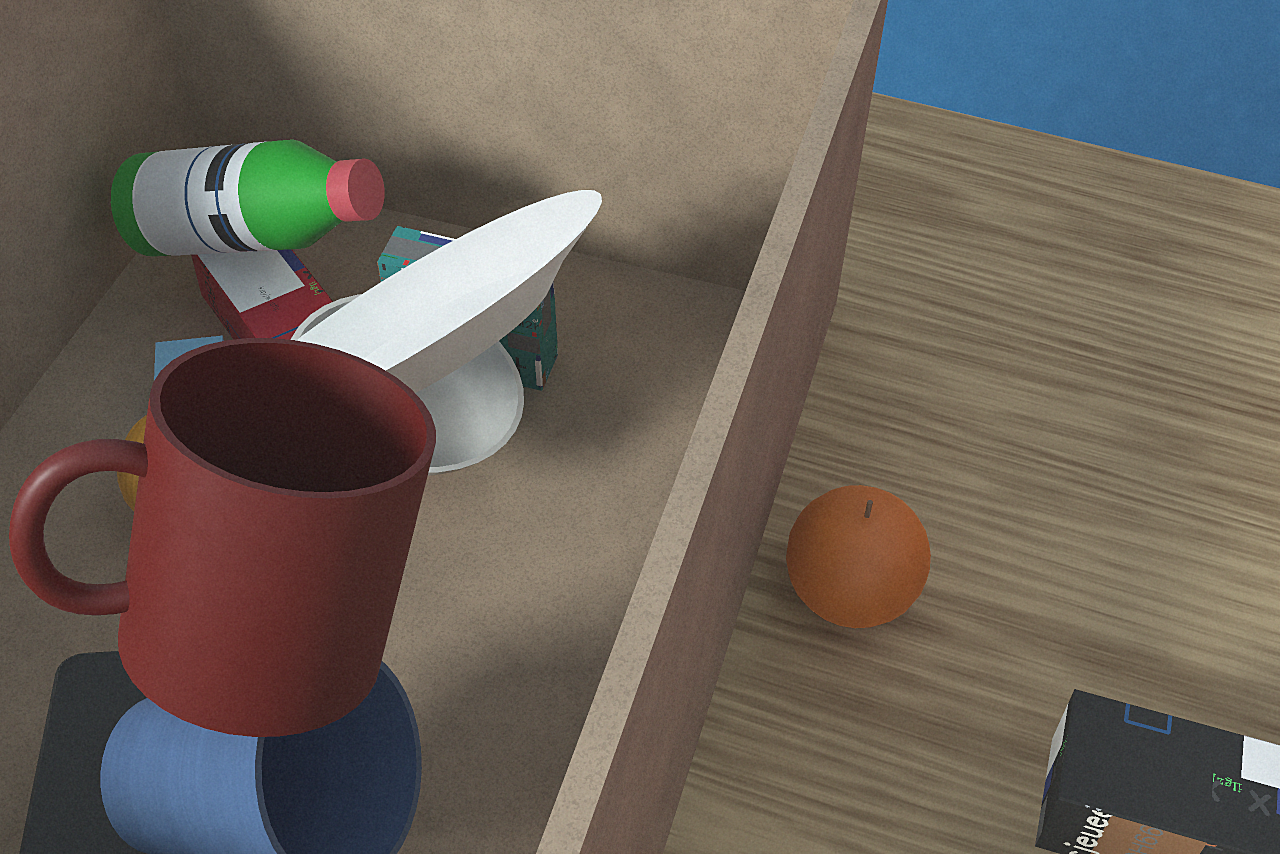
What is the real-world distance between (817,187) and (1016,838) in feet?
0.95

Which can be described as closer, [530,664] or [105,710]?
[105,710]

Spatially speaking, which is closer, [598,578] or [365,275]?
[598,578]

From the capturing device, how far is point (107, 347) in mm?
840

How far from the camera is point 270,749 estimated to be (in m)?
0.60

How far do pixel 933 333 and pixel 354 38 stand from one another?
0.35 m

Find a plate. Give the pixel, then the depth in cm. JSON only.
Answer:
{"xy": [460, 293], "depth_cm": 72.2}

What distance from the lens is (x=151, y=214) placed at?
794 mm

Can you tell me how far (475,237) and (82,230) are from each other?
235mm

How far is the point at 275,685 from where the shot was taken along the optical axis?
1.606 ft

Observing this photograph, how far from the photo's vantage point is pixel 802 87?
2.528ft

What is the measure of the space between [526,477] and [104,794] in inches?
11.16

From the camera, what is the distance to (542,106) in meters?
0.83

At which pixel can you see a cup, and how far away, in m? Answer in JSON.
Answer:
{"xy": [304, 782], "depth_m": 0.596}

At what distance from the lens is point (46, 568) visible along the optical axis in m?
0.48

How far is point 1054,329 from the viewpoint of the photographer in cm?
87.3

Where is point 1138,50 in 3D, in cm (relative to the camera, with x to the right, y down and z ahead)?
(76.0, -57.4, 237.8)

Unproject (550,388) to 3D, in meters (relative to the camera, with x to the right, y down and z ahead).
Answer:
(-0.048, -0.020, 0.829)

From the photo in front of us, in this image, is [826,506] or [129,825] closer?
[129,825]
